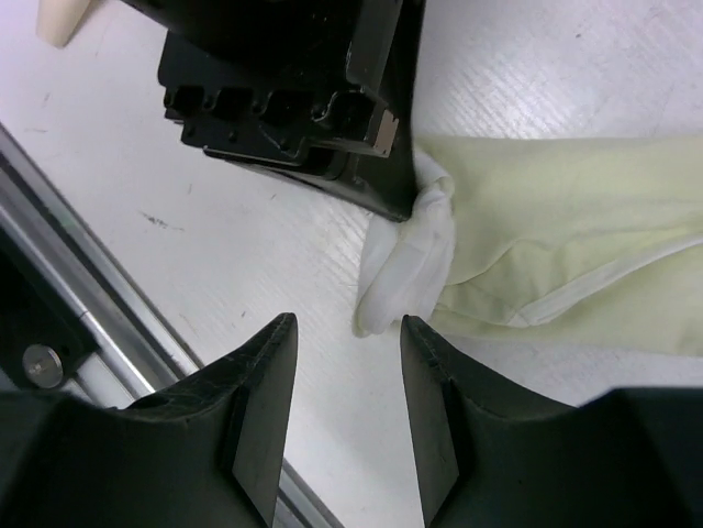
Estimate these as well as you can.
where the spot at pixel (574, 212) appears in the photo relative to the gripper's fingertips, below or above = above
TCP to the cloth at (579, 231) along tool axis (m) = 0.046
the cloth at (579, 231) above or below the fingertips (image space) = above
